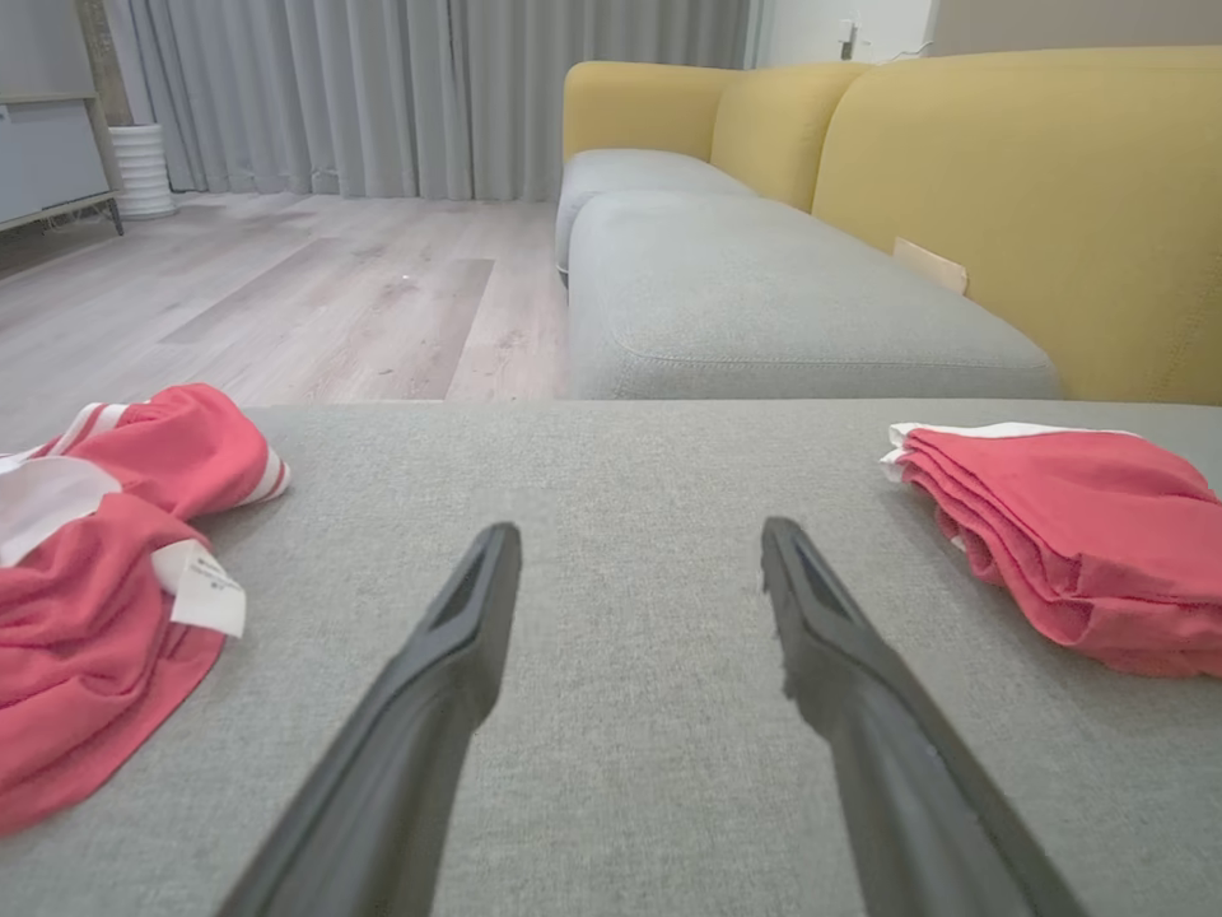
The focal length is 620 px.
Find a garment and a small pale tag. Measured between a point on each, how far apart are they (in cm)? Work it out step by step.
Garment: pixel (7, 683), depth: about 19.0 cm
Small pale tag: pixel (210, 600), depth: about 22.6 cm
Difference across the image: about 5.0 cm
Depth difference = 22.6 - 19.0 = 3.6 cm
Distance = sqrt(difference across the image^2 + depth difference^2) = sqrt(5.0^2 + 3.6^2) = 6.2 cm
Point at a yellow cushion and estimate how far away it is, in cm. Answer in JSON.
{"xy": [1183, 199], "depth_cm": 62.5}
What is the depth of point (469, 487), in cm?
34.0
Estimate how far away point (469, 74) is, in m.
3.220
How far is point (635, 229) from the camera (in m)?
1.090
